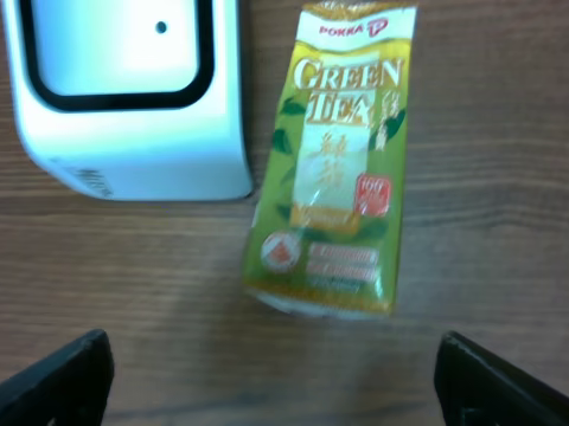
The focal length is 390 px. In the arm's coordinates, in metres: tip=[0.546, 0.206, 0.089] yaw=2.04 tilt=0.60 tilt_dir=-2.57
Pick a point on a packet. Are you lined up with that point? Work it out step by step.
Packet: pixel (320, 258)
Going straight down, the gripper lands at: (286, 314)
Gap right in the picture: about 0.015 m
Gap up in the picture: about 0.025 m
Picture right, in the arm's axes = (cos(yaw), sin(yaw)) = (cos(2.04), sin(2.04)) = (-0.452, 0.892)
Picture up, in the arm's axes = (-sin(yaw), cos(yaw)) = (-0.892, -0.452)
Move = gap right * picture right + gap up * picture up = 0.015 * (-0.452, 0.892) + 0.025 * (-0.892, -0.452) = (-0.029, 0.002) m
Goal = tip + move = (0.546, 0.206) + (-0.029, 0.002) = (0.517, 0.208) m
Distance to move = sqrt((-0.029)^2 + 0.002^2) = 0.029 m
Lined up (within 0.02 m)? 0.029 >= 0.02, so no
